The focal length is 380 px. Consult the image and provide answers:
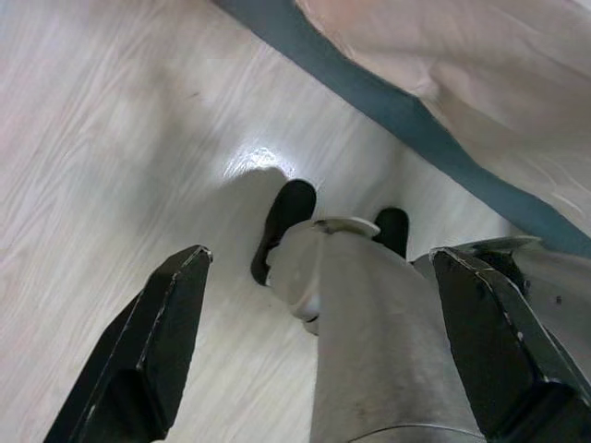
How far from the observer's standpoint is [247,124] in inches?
23.94

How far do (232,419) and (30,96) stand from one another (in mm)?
619

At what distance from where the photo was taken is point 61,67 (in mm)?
573

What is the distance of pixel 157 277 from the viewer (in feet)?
0.282

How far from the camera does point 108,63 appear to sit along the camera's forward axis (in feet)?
1.893

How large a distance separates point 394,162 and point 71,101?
20.52 inches

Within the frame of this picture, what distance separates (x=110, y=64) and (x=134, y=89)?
49 millimetres

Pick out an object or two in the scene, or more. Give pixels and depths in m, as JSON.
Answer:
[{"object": "wood floor", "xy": [101, 128], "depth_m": 0.590}]

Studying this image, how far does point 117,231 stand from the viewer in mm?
614

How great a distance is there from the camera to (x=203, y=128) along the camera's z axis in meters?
0.602

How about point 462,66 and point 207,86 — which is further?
point 207,86

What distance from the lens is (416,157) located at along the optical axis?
635mm

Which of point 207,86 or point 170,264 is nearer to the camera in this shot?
point 170,264

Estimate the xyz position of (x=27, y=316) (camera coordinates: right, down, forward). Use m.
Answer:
(-0.448, 0.156, 0.623)

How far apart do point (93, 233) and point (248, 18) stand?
0.414 meters

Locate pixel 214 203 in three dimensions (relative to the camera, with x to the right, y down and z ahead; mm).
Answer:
(-137, -30, 620)

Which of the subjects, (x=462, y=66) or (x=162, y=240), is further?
(x=162, y=240)

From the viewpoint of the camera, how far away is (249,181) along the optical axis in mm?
621
